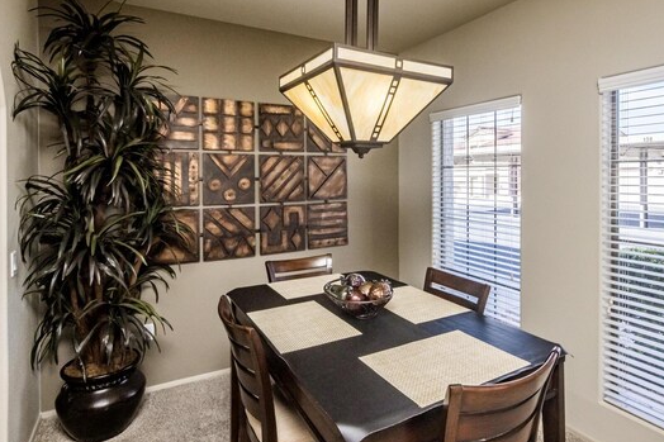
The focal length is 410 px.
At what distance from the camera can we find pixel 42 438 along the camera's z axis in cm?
256

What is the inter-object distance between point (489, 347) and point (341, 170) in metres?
2.38

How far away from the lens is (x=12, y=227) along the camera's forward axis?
2.14 metres

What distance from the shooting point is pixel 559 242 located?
2479 mm

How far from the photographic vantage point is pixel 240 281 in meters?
3.34

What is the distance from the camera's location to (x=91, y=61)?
2.68 m

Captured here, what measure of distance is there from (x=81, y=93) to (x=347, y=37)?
67.1 inches

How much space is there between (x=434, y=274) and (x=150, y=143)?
192 cm

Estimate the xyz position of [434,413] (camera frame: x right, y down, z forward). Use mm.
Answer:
(305, 570, 1228)

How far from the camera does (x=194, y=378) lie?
3.23 m

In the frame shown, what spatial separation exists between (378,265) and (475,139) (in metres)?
1.53

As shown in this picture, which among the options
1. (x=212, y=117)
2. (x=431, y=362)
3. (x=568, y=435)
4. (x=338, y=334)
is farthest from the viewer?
(x=212, y=117)

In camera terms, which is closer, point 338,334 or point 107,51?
point 338,334

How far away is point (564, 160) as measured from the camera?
2.41 meters

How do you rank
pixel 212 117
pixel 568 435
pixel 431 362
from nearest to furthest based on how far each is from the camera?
pixel 431 362 < pixel 568 435 < pixel 212 117

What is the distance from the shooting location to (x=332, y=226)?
12.1 ft

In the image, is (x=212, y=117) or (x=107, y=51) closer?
(x=107, y=51)

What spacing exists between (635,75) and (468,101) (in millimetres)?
1212

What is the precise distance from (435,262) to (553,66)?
1815 mm

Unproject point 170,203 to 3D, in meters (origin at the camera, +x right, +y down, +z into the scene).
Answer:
(-1.16, -0.13, 3.01)

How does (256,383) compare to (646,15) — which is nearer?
(256,383)

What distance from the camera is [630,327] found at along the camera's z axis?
2158mm

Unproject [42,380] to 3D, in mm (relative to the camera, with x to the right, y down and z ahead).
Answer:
(-1883, 1036, 2818)
